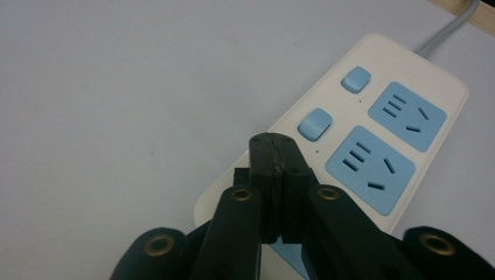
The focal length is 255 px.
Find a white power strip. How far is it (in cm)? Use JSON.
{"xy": [374, 140], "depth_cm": 12.5}
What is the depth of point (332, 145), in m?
0.122
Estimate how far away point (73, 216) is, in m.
0.126
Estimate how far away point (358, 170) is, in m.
0.117
